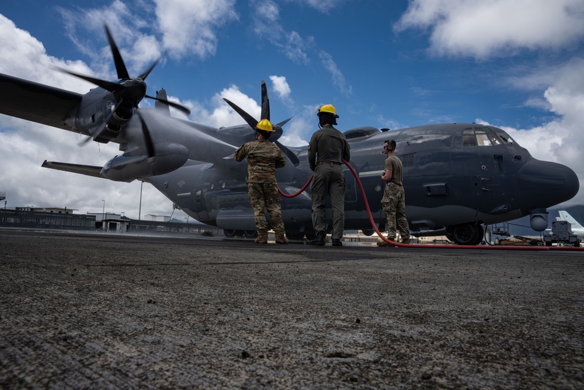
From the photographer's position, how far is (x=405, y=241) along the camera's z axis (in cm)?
684

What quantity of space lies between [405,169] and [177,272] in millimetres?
7416

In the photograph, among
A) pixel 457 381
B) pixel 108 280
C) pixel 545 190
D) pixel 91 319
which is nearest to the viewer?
pixel 457 381

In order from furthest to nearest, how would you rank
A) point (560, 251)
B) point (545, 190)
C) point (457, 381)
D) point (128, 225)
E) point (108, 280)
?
point (128, 225) → point (545, 190) → point (560, 251) → point (108, 280) → point (457, 381)

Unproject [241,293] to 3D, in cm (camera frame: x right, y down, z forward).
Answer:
(-18, 35, 137)

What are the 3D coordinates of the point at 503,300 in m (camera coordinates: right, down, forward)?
(0.75, 0.37, 1.36)

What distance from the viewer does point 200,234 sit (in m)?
19.0

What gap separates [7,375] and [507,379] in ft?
2.49

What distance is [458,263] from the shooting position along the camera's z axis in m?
2.97

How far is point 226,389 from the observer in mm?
557

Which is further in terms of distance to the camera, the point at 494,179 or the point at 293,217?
the point at 293,217

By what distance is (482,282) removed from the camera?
73.5 inches

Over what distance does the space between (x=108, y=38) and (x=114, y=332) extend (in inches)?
356

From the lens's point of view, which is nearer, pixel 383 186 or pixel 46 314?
pixel 46 314

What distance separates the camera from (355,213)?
9250 mm

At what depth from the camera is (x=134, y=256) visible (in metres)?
2.63

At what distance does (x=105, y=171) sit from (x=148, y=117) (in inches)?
132

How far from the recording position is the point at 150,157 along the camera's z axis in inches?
356

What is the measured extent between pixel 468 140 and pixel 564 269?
20.1ft

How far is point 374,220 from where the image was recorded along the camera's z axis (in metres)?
9.26

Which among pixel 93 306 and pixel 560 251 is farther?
pixel 560 251

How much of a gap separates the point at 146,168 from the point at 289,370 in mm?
9842

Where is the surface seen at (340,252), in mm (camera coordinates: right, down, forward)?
(529, 627, 4180)
